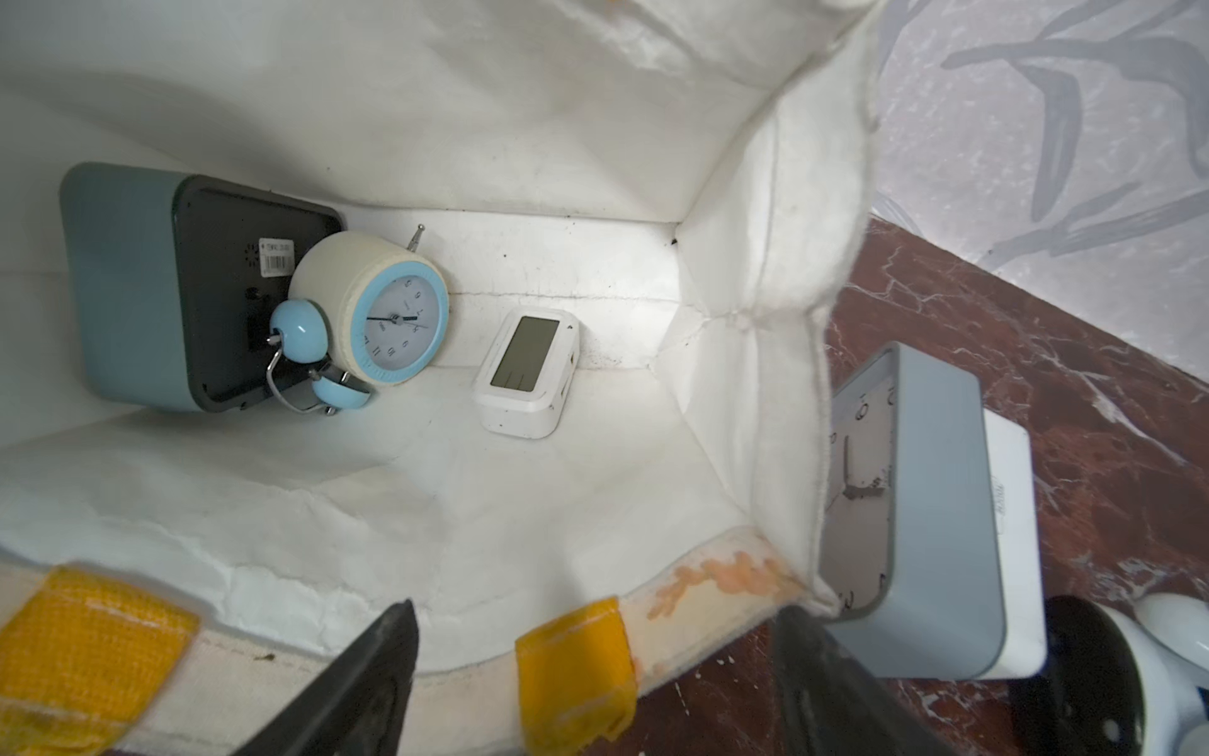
### Imagine a barrier running down the left edge of the frame. Which would be nearer to it sideways, the blue-grey square clock near (130, 281) or the twin-bell alarm clock near (385, 313)?
the blue-grey square clock

### Along the camera's left-right direction, which way would the blue-grey square clock near (130, 281) have to move to get farther from the twin-bell alarm clock near (385, 313): left or right?
left

### For the twin-bell alarm clock near (385, 313) and the blue-grey square clock near (130, 281) to be equally far from the camera by moving only the blue-grey square clock near (130, 281), should the blue-grey square clock near (130, 281) go away from the camera or toward the camera?
away from the camera

